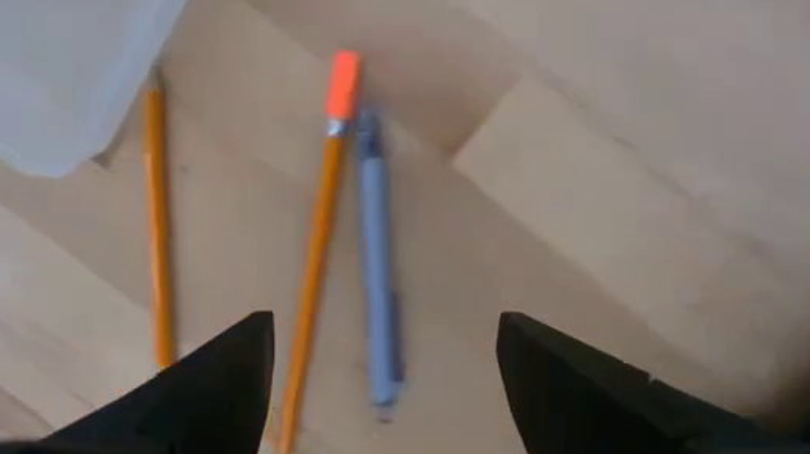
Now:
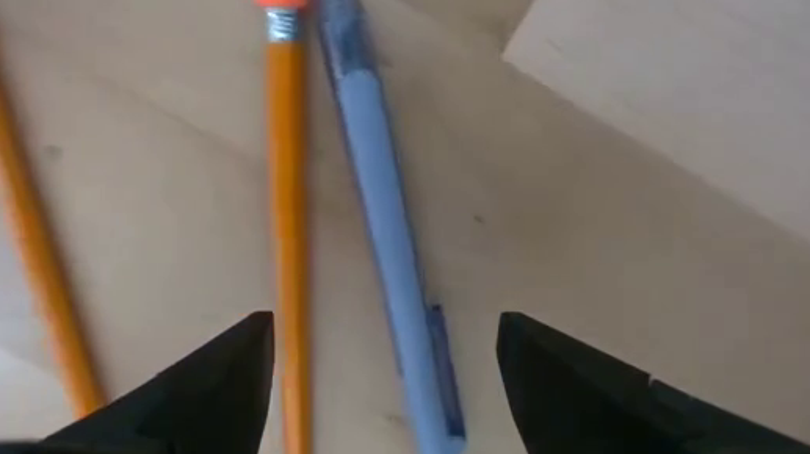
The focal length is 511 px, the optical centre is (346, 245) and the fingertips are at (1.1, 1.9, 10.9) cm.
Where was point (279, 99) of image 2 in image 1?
[327, 166]
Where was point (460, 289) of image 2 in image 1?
[412, 285]
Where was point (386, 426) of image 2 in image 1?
[351, 370]
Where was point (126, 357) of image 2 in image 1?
[196, 307]
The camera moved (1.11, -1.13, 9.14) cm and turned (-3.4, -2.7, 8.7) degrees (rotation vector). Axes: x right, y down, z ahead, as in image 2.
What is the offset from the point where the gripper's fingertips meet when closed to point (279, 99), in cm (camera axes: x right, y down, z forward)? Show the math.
In image 1: (327, 166)
Lens distortion: small
Without the rotation = (327, 166) rotated by (3.4, 2.7, -8.7) degrees = (337, 137)
Disparity in x = 337 − 279 = 58 px
Pixels from centre = 337 − 346 = -9 px
Depth = (focal length × move right − pixels from centre × move ahead) / disparity = (511 × 1.11 − (-9) × 9.14) / 58 = (567.21 − (-82.26)) / 58 = 649.47 / 58 = 11.2 cm
Right of the camera = (x − centre x) × depth / focal length = (279 − 346) × 11.2 / 511 = -1.5 cm
Down from the camera = (y − centre y) × depth / focal length = (99 − 245) × 11.2 / 511 = -3.2 cm
From the fingertips = (right, down, depth) − fingertips = (-1.5, -3.2, 11.2) − (1.1, 1.9, 10.9) = (-2.6, -5.1, 0.3) cm
If I closed now, would that point be between the fingertips? no
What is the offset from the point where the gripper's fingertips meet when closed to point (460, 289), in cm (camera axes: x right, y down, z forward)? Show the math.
In image 1: (412, 285)
Lens distortion: small
Without the rotation = (412, 285) rotated by (3.4, 2.7, -8.7) degrees = (439, 243)
Disparity in y = 243 − 289 = -46 px
Pixels from centre = 243 − 245 = -2 px
Depth = (focal length × move down − pixels from centre × move ahead) / disparity = (511 × (-1.13) − (-2) × 9.14) / (-46) = (-577.43 − (-18.28)) / (-46) = -559.15 / (-46) = 12.2 cm
Right of the camera = (x − centre x) × depth / focal length = (460 − 346) × 12.2 / 511 = 2.7 cm
Down from the camera = (y − centre y) × depth / focal length = (289 − 245) × 12.2 / 511 = 1.1 cm
From the fingertips = (right, down, depth) − fingertips = (2.7, 1.1, 12.2) − (1.1, 1.9, 10.9) = (1.6, -0.8, 1.3) cm
If I closed now, would that point be between the fingertips? maybe
